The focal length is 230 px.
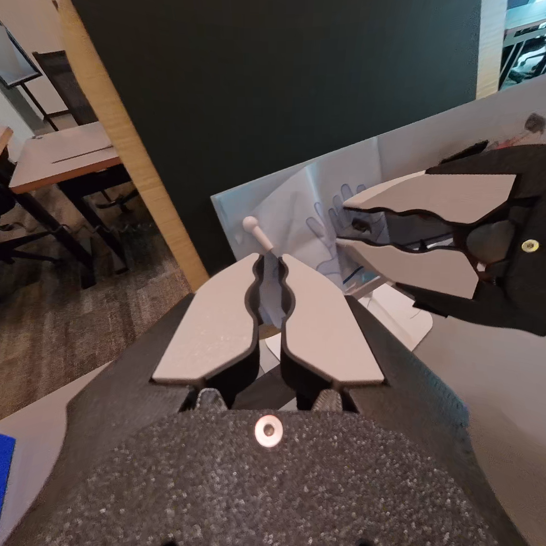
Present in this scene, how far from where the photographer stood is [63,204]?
2.24 metres

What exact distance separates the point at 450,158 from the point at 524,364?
0.30 metres

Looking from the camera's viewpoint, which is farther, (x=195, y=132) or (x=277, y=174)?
(x=277, y=174)

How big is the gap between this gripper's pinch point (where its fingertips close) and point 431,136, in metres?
0.18

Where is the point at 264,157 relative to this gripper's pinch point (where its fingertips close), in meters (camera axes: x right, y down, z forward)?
(-0.004, -0.064, 0.003)

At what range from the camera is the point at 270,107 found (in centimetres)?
14.0

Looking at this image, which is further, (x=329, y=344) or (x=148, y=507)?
(x=329, y=344)

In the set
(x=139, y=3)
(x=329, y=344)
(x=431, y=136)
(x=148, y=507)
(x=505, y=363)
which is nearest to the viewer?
(x=148, y=507)

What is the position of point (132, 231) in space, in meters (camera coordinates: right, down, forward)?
(-1.117, -0.327, 1.823)

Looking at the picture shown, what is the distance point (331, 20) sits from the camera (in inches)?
5.55

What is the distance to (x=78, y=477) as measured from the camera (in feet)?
0.15

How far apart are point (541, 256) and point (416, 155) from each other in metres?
0.12

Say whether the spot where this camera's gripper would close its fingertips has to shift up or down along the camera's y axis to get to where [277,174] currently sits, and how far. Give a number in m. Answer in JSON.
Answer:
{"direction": "up", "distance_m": 0.056}

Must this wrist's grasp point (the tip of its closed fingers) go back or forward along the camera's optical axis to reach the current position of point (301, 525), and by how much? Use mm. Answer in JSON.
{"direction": "back", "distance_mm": 106}

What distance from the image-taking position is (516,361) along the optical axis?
0.30 metres

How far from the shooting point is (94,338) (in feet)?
3.98

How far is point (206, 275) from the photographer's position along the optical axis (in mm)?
155

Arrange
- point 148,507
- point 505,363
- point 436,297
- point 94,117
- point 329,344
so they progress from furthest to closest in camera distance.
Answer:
1. point 94,117
2. point 505,363
3. point 436,297
4. point 329,344
5. point 148,507

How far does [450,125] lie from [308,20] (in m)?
0.15

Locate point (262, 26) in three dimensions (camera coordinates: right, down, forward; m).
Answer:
(-0.006, -0.137, 0.127)

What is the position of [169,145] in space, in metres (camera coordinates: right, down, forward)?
(-0.056, -0.069, 0.124)

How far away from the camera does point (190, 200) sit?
136 mm

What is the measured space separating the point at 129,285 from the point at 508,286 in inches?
65.70

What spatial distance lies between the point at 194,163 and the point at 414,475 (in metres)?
0.15

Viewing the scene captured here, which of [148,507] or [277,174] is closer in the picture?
[148,507]

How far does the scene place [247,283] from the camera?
0.10m

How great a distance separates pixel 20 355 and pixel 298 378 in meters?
1.77
